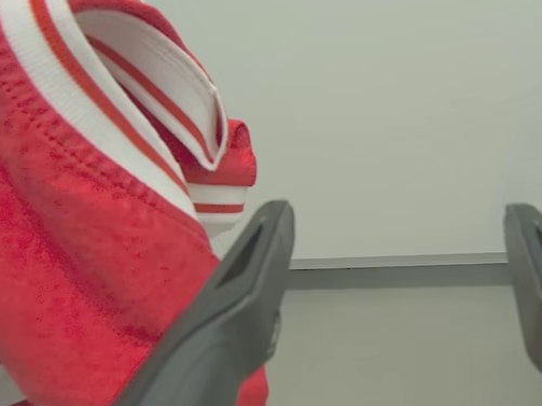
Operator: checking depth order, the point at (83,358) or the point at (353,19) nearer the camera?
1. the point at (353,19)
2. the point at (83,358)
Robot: 2
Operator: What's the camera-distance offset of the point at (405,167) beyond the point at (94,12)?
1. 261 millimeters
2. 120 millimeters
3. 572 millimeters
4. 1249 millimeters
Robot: 3
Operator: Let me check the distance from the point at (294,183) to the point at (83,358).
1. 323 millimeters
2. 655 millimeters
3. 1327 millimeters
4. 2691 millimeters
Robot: 2
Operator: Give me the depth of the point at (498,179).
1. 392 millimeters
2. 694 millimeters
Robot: 2
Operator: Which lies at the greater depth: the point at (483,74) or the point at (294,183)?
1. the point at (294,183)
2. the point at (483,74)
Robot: 1
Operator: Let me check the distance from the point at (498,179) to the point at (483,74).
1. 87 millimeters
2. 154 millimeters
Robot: 2
